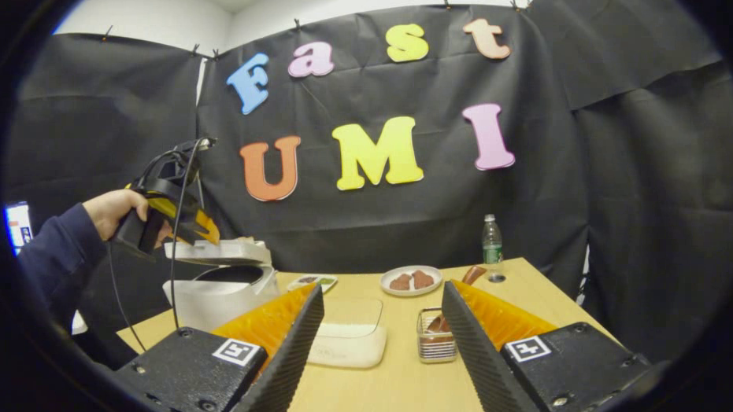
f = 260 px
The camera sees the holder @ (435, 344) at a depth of 0.36 m.
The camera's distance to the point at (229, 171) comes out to 1.04 m.
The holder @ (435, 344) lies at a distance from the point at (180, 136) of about 1.38 m.
